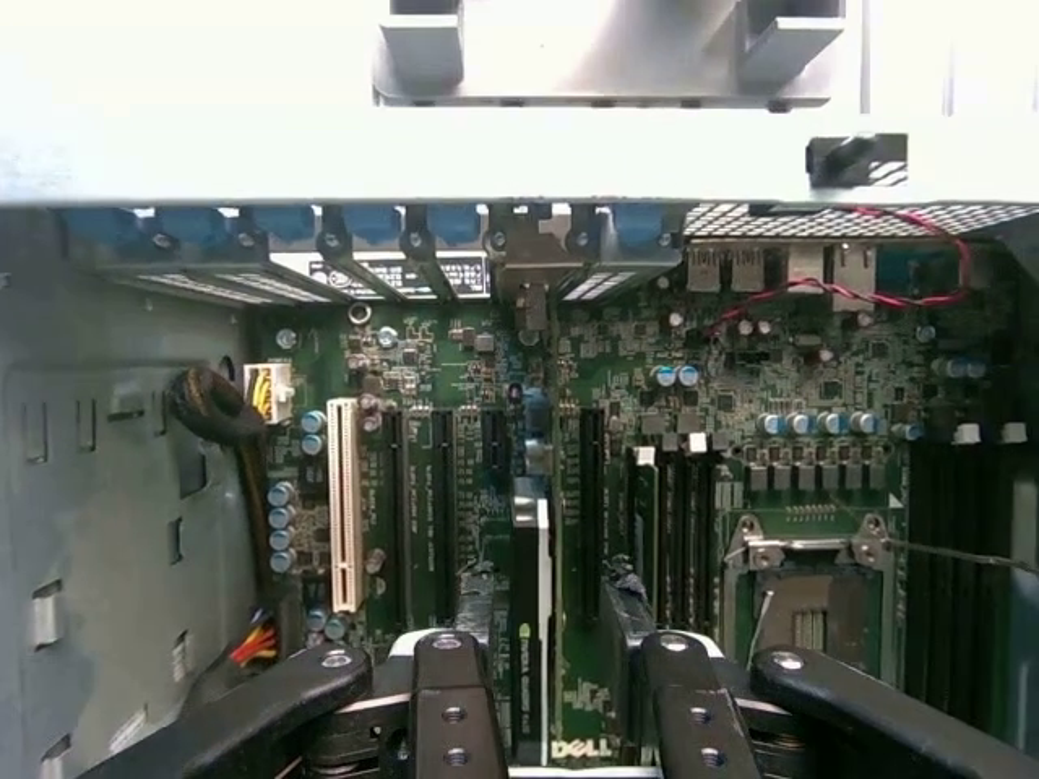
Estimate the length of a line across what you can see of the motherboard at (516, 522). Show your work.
True size ~ 27.4 cm
Edge pixels: (272, 559), (909, 464)
Size in the image = sqrt((909 - 272)**2 + (559 - 464)**2) = 644 px
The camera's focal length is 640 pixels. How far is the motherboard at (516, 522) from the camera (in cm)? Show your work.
Distance from the camera = focal length * true size / size in the image = 640 * 27.4 / 644 = 27.2 cm
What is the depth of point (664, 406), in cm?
27.0
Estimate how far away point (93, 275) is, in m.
0.164
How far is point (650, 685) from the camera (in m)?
0.096
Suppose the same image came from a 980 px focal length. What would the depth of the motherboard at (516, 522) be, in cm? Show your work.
Distance from the camera = focal length * true size / size in the image = 980 * 27.4 / 644 = 41.7 cm
